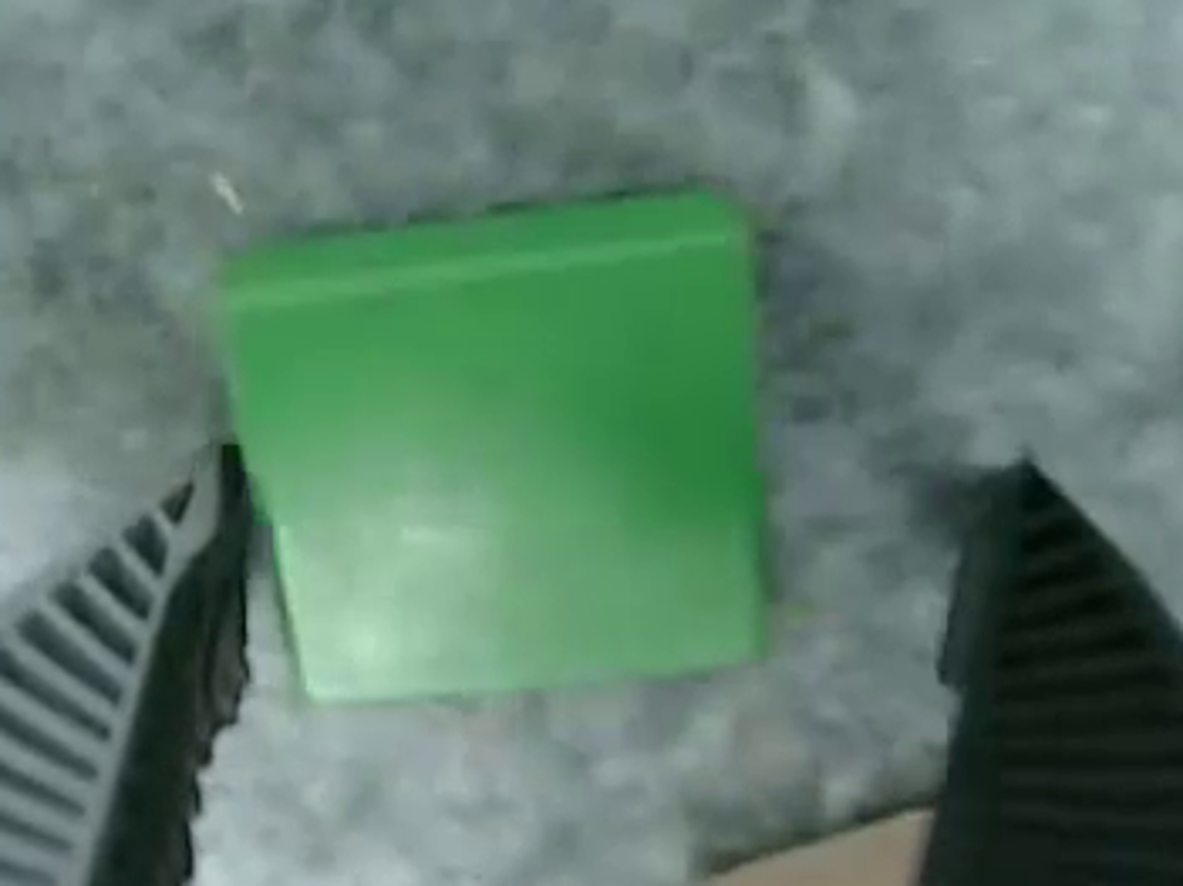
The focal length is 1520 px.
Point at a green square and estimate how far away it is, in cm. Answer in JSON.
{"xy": [493, 412], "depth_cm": 10.6}
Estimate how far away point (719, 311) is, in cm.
10.3
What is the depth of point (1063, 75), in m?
0.102
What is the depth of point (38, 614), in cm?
10.1
